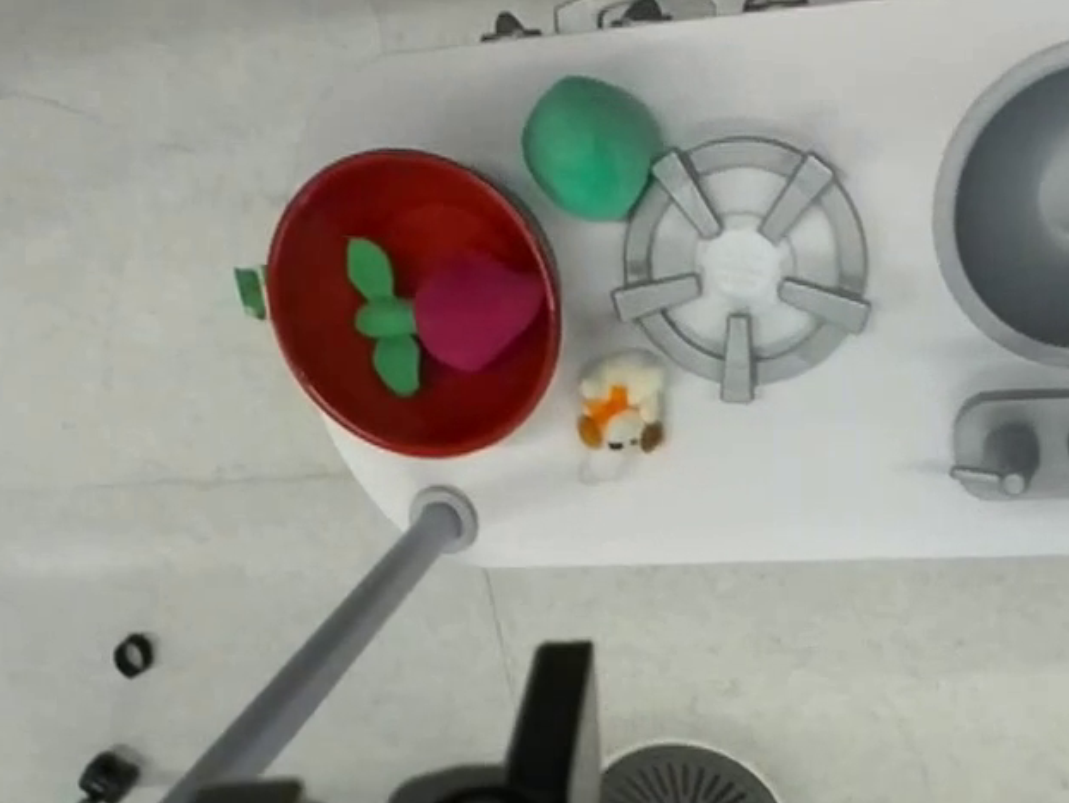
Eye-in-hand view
Starting at the green toy at (590, 150) in the picture, would you move down or up to reach the small plush toy at (624, 403)?
down

To reach the red bowl at (305, 356), does the small plush toy at (624, 403) need to go left or right, judging by the image?
left

The red bowl at (305, 356) is the destination. Which way should the green toy at (590, 150) be pushed: left or right?
left

At a 9 cm opening, is the green toy at (590, 150) narrow enough for the gripper fingers?
yes

